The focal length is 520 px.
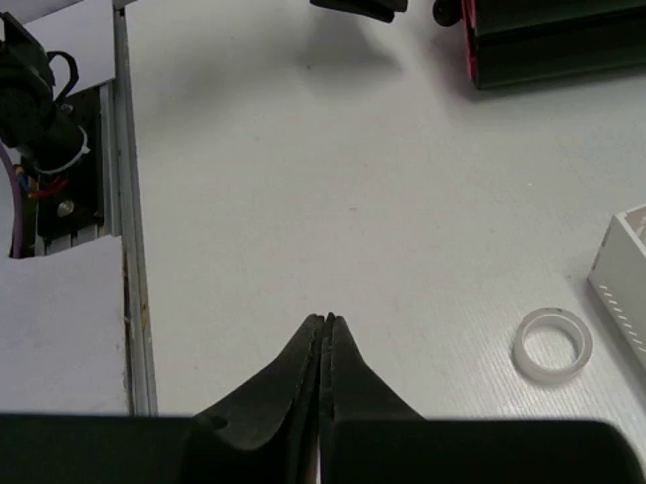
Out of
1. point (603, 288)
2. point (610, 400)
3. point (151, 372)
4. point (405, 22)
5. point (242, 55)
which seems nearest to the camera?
point (610, 400)

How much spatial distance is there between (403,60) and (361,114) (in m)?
0.080

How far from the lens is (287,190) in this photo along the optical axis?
0.506 m

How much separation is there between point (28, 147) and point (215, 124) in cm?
18.5

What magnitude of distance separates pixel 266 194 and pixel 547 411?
311 millimetres

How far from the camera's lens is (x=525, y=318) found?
0.363 m

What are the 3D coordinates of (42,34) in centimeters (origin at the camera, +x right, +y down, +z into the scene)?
(-38.5, -28.5, 74.6)

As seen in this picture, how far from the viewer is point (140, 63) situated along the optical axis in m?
0.670

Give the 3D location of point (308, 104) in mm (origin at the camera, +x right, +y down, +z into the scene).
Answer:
(-14, -143, 556)

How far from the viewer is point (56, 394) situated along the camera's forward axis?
45.2 centimetres

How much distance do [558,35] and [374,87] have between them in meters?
0.181

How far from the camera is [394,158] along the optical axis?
19.35 inches

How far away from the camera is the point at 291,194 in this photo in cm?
50.2

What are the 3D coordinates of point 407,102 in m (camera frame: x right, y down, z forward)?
(0.084, -0.139, 0.523)

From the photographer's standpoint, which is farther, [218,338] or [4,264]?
[4,264]

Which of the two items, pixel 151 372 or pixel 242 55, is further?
pixel 242 55

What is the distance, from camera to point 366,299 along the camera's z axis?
1.398 feet

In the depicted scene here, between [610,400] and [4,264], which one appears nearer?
[610,400]

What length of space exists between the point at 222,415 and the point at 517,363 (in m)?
0.335

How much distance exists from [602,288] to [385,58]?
1.089 ft

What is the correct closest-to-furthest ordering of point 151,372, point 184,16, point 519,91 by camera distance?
point 151,372 → point 519,91 → point 184,16

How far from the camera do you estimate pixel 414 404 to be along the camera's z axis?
374 mm

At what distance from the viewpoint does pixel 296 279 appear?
453 millimetres
